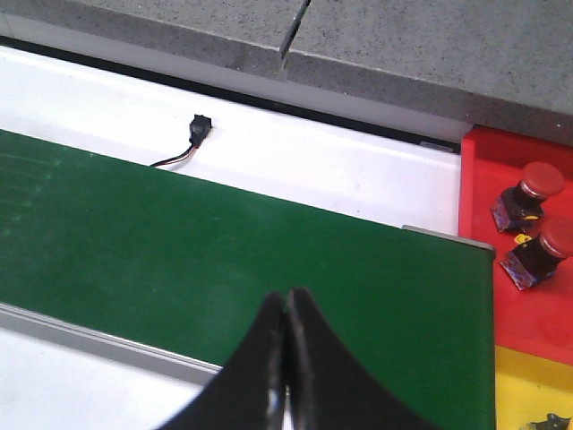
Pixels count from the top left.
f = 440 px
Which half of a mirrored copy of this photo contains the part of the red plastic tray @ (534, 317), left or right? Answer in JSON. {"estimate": "left"}
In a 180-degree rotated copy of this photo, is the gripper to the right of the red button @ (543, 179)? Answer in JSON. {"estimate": "yes"}
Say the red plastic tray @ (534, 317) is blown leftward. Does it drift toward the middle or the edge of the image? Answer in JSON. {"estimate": "the middle"}
